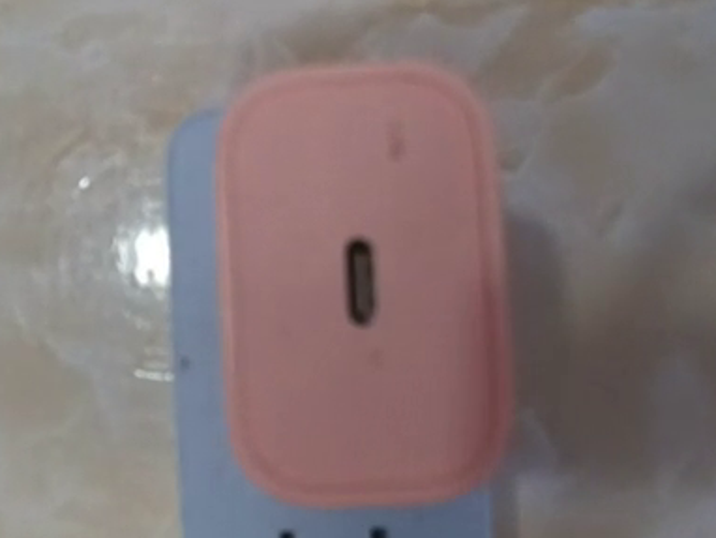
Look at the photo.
What's the range from the camera to point 89,85? Answer in a sentence.
Point 89,85 sits about 16.4 centimeters away.
Of point 280,90 and point 600,297, is the latter farther from the camera?
yes
How far would I have to move to get from point 600,297 to point 670,283 in a straight line? Tell me briefly.
Straight line: 1.2 centimeters.
Find the depth of point 670,283. Answer in a sentence.
That's 15.8 centimeters.
Could you estimate how far point 660,10 is from the camera? Answer in a sentence.
It's about 16.2 centimeters away.
